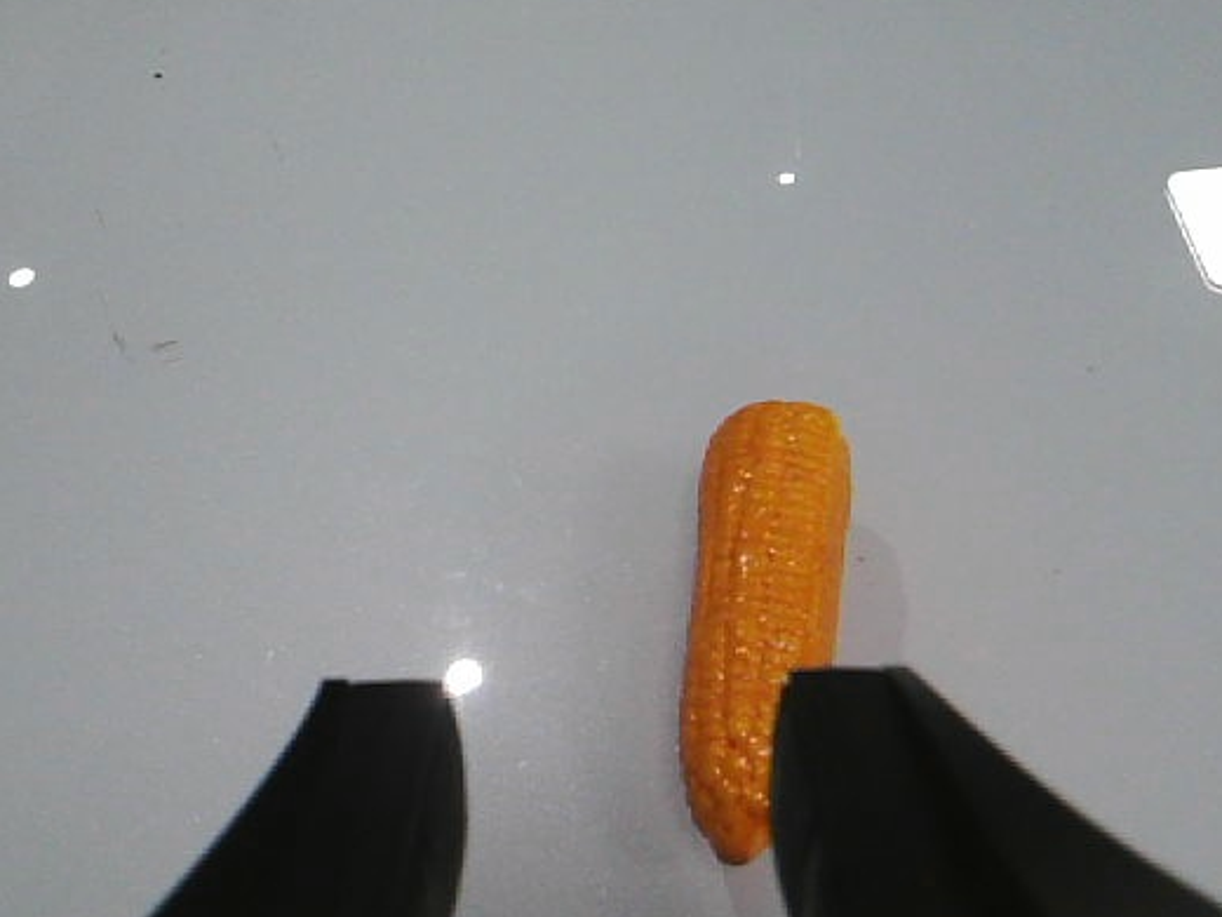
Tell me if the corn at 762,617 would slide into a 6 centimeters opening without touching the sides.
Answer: Yes
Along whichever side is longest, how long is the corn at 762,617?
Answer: 13.2 centimeters
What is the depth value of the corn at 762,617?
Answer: 30.0 centimeters
